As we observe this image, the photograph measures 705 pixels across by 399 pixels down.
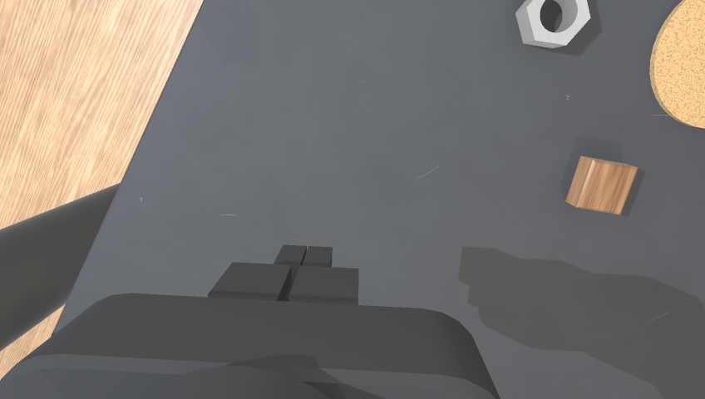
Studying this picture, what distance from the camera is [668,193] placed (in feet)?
0.868

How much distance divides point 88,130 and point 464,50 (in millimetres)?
960

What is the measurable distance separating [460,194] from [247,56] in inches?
6.56

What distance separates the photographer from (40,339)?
1.070 meters

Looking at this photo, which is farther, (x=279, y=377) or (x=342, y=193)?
(x=342, y=193)

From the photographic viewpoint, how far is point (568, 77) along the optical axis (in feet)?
0.806

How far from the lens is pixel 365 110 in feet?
0.832

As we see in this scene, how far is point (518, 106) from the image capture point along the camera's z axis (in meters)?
0.251

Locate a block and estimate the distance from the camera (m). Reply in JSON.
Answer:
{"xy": [601, 184], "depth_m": 0.247}

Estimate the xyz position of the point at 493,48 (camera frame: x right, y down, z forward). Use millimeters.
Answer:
(87, -94, 242)

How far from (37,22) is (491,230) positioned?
1.052 meters

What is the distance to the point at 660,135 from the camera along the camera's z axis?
0.254m

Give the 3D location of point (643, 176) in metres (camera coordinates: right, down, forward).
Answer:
(0.195, -0.015, 0.262)

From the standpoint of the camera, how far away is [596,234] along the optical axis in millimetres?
274

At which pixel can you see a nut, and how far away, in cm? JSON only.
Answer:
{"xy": [565, 30], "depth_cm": 22.3}

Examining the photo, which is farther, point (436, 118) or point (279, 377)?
point (436, 118)

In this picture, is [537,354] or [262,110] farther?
[537,354]

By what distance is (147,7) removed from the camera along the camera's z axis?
83.6 cm

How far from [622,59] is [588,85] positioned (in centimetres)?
2.4
